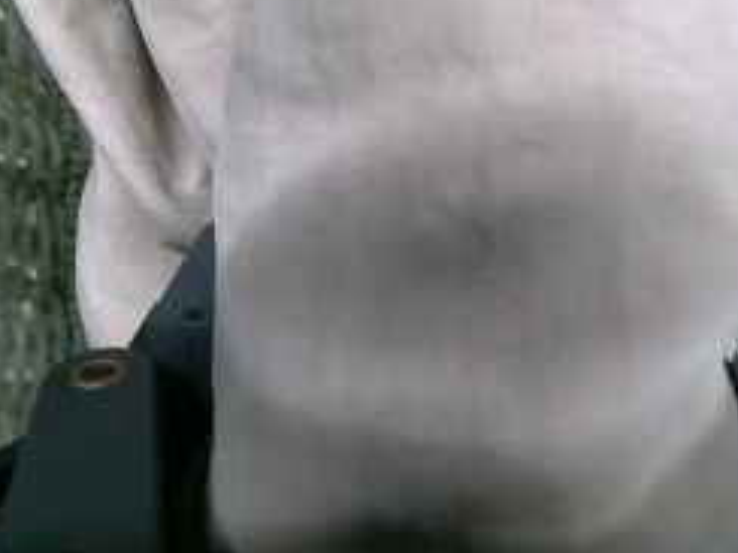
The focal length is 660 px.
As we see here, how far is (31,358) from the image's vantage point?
14.8 centimetres

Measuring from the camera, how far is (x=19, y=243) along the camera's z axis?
0.145m

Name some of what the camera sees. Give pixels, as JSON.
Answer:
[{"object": "cloth", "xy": [479, 188]}]

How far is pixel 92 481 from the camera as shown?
0.062 metres

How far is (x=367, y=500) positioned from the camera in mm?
60

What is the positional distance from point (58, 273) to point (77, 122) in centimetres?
4.6

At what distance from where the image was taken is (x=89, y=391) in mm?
76

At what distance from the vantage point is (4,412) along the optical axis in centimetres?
13.5

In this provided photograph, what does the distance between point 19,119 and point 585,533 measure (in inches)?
5.72

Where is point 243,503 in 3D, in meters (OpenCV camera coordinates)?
(-0.012, 0.022, 0.065)

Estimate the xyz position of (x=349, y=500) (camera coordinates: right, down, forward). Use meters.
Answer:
(-0.002, 0.021, 0.061)

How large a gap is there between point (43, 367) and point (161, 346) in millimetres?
84

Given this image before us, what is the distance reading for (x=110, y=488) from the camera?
6.1 cm

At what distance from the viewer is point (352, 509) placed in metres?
0.061
